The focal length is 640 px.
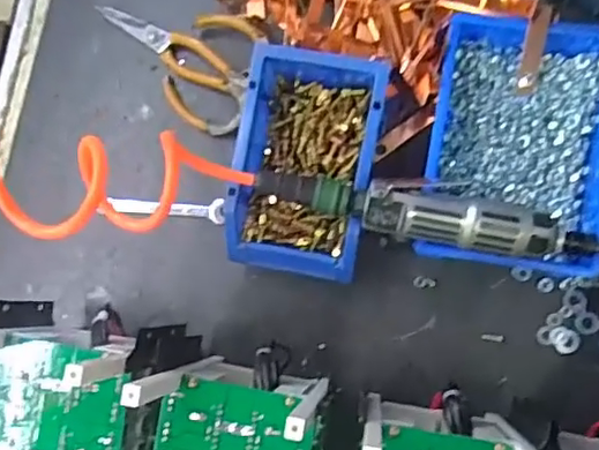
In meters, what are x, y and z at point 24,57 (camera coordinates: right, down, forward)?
(-0.271, -0.164, 0.655)

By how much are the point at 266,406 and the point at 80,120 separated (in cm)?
34.8

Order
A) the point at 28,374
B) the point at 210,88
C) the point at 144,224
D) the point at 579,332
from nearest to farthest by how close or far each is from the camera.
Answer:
the point at 144,224, the point at 28,374, the point at 579,332, the point at 210,88

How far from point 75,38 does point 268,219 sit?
0.874 feet

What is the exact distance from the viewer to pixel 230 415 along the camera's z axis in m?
0.450

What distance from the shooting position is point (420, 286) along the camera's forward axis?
568 mm

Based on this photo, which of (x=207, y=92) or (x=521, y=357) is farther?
(x=207, y=92)

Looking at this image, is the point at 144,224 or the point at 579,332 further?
the point at 579,332

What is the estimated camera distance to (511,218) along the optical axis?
47.9 cm

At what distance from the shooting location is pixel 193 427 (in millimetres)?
452

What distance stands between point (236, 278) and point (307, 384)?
0.157m

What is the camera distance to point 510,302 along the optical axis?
56.2 centimetres

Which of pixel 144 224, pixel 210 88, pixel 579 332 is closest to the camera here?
pixel 144 224

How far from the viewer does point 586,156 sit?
21.59 inches

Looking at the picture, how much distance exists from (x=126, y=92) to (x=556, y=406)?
1.596 ft

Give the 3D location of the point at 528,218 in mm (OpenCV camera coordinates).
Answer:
(169, -4, 480)

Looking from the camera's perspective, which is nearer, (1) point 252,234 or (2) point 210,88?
(1) point 252,234

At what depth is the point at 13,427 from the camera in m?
0.469

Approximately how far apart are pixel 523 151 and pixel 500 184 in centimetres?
3.7

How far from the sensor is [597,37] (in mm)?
537

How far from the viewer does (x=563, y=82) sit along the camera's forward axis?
1.810 feet

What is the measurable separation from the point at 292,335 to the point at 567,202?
264 mm

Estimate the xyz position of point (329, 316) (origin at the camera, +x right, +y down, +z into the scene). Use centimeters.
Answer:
(2.7, 8.4, 58.0)
